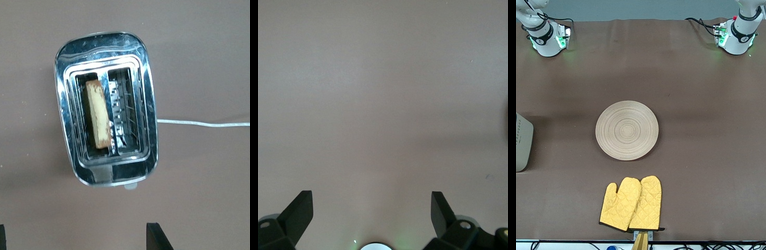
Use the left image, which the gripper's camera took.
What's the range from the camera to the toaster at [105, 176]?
About 15.9 inches.
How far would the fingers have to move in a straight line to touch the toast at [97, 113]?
About 9.0 inches.
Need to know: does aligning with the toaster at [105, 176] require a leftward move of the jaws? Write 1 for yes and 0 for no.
0
